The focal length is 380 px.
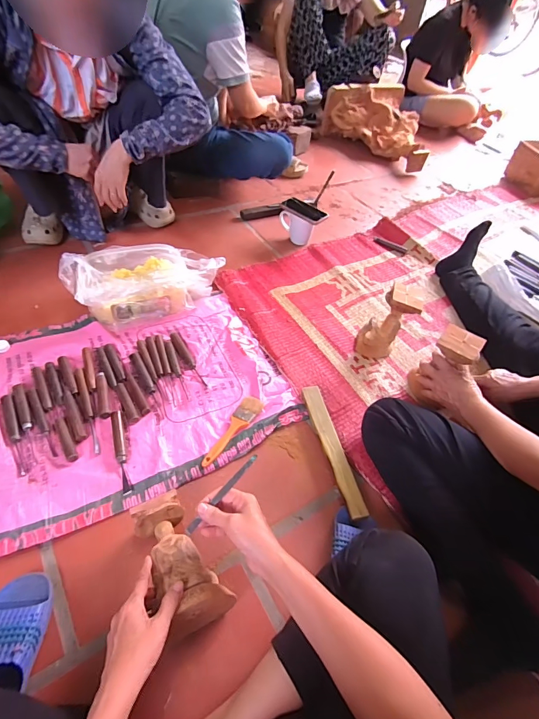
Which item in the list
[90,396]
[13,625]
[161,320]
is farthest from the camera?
[161,320]

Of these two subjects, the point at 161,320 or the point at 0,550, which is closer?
the point at 0,550

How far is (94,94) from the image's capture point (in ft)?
2.953

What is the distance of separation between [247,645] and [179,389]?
465mm

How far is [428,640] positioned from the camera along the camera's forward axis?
45.6 centimetres

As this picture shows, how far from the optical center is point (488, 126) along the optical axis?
2069mm

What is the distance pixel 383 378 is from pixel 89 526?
0.663m

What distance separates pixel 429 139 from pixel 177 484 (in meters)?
2.314

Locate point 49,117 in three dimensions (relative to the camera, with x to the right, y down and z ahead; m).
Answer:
(-0.523, -0.576, 0.898)

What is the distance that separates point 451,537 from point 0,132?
3.760ft

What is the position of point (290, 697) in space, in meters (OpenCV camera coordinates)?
(0.024, 0.396, 0.443)

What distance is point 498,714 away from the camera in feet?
1.692

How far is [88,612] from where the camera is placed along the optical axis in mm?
544

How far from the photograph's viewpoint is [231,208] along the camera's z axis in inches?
53.65

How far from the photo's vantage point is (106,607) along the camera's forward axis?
0.549m

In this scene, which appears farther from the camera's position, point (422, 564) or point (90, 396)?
point (90, 396)

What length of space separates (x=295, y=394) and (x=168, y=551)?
1.315 feet

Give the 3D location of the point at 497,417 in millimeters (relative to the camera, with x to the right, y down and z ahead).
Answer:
(386, 98, 641)

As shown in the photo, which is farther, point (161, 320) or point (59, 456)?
point (161, 320)

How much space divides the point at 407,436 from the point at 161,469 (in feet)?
1.451

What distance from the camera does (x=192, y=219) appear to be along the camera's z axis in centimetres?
129.1

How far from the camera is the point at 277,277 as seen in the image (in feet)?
3.623

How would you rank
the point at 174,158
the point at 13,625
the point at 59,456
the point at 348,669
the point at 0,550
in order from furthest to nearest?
the point at 174,158
the point at 59,456
the point at 0,550
the point at 13,625
the point at 348,669
